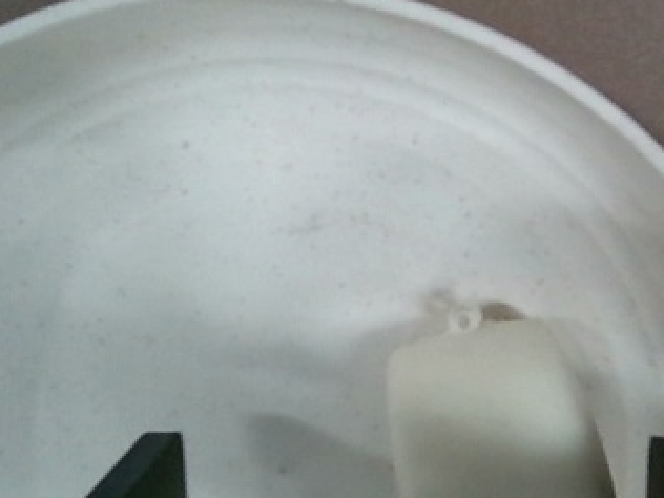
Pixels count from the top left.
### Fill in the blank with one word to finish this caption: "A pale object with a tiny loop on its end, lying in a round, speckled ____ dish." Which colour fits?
White

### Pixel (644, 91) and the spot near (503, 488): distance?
Roughly 8.0 centimetres.

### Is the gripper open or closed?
It is open.

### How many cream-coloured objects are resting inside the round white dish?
There is one cream-coloured object in the dish.

